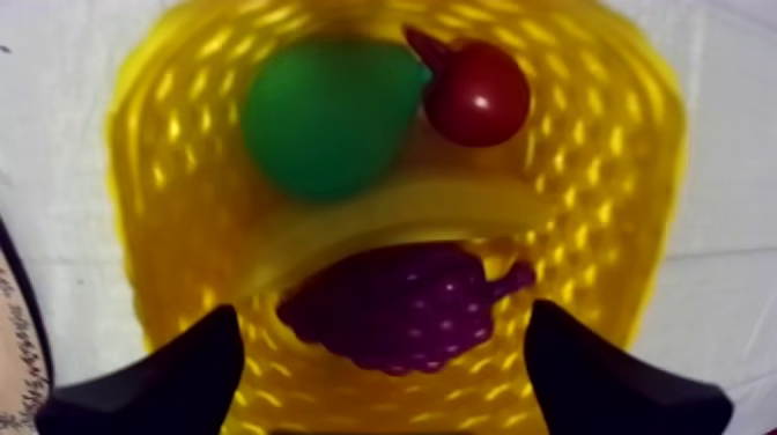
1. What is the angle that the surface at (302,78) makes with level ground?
19 degrees.
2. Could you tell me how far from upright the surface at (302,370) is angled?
43 degrees.
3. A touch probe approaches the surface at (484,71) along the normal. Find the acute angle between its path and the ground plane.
73 degrees.
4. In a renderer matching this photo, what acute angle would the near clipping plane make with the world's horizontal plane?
21 degrees.
